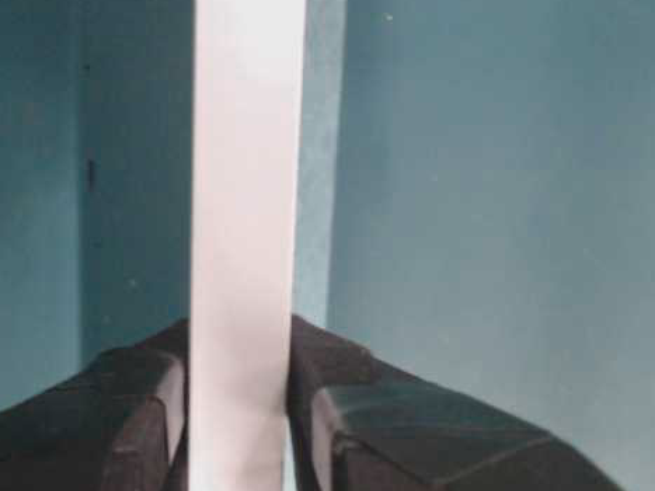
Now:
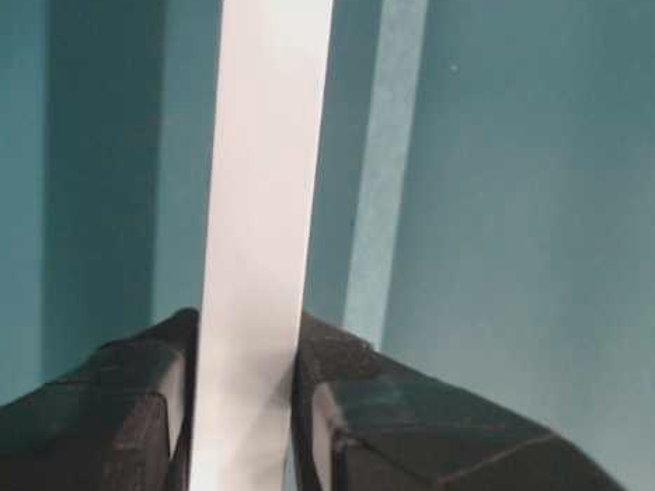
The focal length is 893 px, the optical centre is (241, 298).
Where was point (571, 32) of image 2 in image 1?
[529, 14]
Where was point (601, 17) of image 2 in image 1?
out of view
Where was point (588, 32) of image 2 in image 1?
[550, 12]
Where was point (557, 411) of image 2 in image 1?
hidden
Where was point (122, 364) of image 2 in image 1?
on the gripper
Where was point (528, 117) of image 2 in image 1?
[485, 122]
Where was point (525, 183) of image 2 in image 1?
[490, 205]
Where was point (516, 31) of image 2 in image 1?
[461, 17]
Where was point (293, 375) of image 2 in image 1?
moved
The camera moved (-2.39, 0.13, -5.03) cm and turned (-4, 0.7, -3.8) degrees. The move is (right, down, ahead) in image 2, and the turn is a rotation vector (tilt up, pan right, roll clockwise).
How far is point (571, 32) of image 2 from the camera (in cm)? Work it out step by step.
Same point in image 1: (529, 14)
Lens distortion: small
Without the rotation = (529, 14) rotated by (4, -0.7, 3.8) degrees = (544, -35)
Disparity in y = -35 - 32 = -67 px
Pixels from centre = -35 - 298 = -333 px
Depth = (focal length * move down - pixels from centre * move ahead) / disparity = (893 * 0.13 - (-333) * (-5.03)) / (-67) = (116.09 - 1674.99) / (-67) = -1558.9 / (-67) = 23.3 cm
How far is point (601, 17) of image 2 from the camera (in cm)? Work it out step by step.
Same point in image 1: out of view, so can't triangulate
Estimated depth ≈ 23.2 cm
